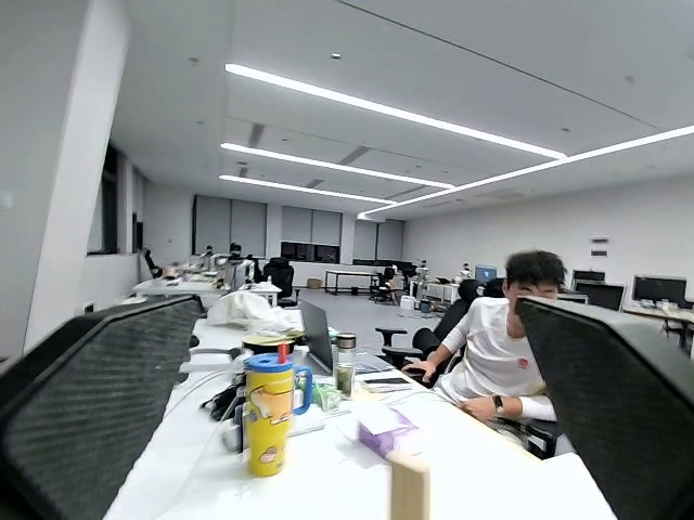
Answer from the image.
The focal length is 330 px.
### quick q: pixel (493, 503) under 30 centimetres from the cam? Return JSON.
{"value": false}

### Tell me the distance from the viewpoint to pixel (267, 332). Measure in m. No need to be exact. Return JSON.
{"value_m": 1.53}

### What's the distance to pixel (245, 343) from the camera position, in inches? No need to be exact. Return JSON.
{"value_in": 52}

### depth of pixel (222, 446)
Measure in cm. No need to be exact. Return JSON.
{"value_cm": 68}

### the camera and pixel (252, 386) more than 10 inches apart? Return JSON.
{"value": true}

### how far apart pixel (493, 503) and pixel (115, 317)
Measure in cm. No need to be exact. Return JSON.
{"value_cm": 68}

